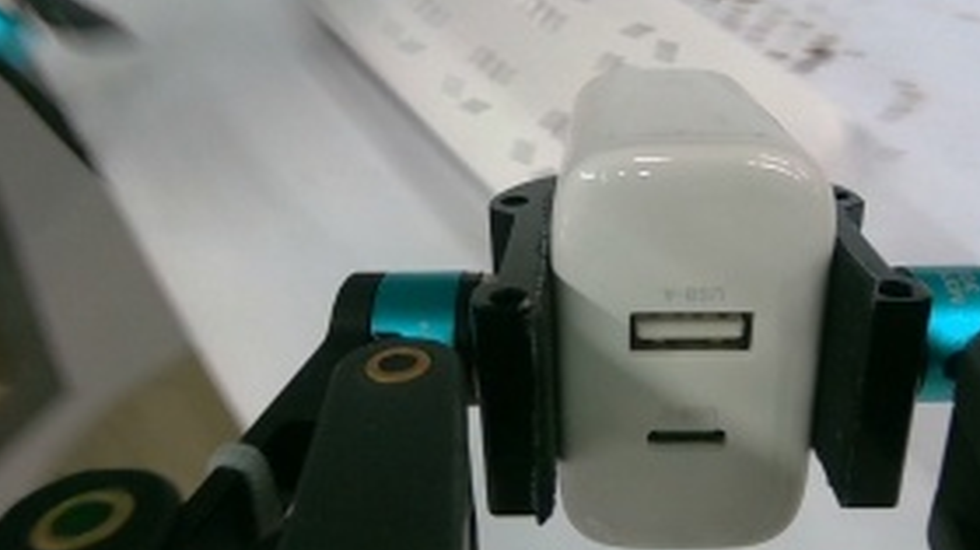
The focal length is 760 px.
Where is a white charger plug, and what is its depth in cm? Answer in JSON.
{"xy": [691, 303], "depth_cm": 8.9}
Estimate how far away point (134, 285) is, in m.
1.29
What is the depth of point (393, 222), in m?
0.29
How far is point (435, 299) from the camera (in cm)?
9.1
